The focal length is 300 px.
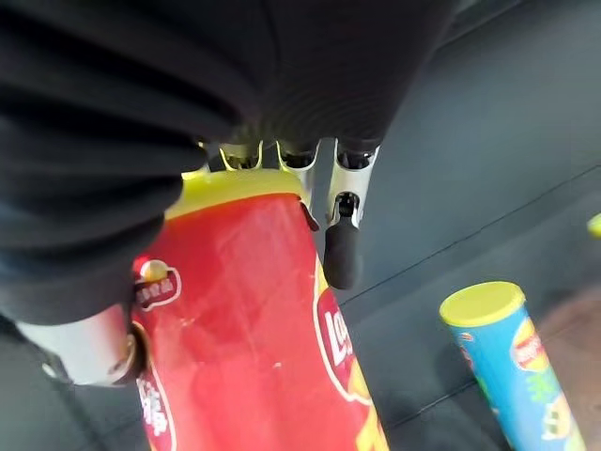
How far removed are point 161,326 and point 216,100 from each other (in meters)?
0.061

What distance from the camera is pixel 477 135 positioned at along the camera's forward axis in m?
0.406

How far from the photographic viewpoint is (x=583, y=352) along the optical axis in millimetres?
393

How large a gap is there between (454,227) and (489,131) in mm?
138

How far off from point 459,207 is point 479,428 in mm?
285

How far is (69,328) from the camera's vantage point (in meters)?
0.063

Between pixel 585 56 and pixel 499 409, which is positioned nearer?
pixel 499 409

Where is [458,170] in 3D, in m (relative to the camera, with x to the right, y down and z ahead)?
(0.241, -0.096, 0.415)

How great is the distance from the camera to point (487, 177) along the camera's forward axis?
415 millimetres

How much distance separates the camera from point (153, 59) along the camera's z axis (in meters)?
0.045

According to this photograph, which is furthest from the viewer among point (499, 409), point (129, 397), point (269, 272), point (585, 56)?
point (129, 397)

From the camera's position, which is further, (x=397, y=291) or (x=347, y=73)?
(x=397, y=291)

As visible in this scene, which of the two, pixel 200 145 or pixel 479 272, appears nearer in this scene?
pixel 200 145

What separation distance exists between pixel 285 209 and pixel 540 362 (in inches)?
12.31

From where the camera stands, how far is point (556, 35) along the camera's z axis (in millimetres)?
380

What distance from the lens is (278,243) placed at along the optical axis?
0.090 m

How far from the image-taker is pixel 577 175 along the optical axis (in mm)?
409

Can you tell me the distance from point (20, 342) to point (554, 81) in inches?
35.40

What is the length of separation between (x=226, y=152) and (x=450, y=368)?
0.502 meters

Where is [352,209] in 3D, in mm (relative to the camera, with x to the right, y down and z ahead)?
(27, -12, 121)

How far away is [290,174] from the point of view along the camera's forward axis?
102mm

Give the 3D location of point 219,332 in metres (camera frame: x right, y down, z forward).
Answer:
(-0.019, 0.026, 0.084)

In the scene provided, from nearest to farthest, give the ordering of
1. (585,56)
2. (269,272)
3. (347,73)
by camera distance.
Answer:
1. (347,73)
2. (269,272)
3. (585,56)
